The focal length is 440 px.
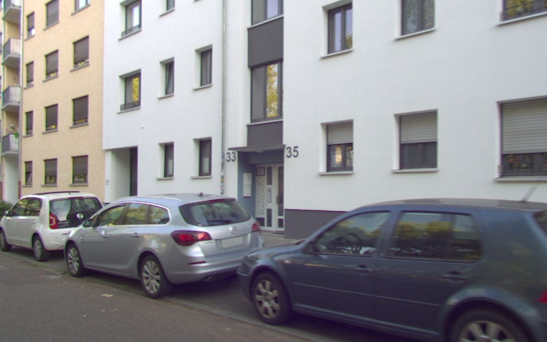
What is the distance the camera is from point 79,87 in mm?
21270

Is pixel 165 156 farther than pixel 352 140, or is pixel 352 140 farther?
pixel 165 156

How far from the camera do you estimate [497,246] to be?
11.3 feet

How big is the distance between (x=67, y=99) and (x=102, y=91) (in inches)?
135

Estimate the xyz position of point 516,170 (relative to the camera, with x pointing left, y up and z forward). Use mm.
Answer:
(-4776, 11, 8477)

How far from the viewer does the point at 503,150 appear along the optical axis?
8.61m

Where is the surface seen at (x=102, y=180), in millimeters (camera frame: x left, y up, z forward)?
(7445, -413, 19532)

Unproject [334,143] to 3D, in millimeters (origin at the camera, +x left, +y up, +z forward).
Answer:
(-1596, 683, 11417)

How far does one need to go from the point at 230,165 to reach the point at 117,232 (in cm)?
666

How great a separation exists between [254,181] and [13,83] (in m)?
21.6

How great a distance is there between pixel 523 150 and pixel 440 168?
5.22 feet

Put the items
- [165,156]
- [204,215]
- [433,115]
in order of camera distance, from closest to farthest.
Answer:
[204,215] → [433,115] → [165,156]

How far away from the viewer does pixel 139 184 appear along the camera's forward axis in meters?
17.2

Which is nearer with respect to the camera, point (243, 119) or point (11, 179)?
point (243, 119)

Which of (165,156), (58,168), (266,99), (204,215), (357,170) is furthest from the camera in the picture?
(58,168)

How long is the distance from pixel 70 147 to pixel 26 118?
623cm

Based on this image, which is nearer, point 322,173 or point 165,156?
point 322,173

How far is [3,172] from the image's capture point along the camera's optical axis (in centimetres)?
2749

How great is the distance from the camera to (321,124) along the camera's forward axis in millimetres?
11454

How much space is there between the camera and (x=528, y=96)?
812 cm

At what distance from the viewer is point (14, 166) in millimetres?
27838

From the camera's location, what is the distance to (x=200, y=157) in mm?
15237

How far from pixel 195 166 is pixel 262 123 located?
3226 mm
